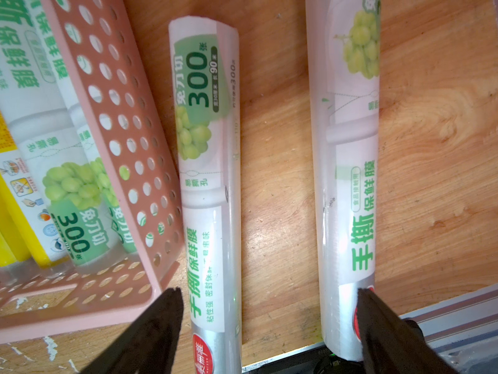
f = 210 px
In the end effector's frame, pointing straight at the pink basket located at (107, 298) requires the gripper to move down.
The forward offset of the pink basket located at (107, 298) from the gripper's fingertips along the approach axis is 3.8 cm.
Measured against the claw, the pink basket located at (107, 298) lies left.
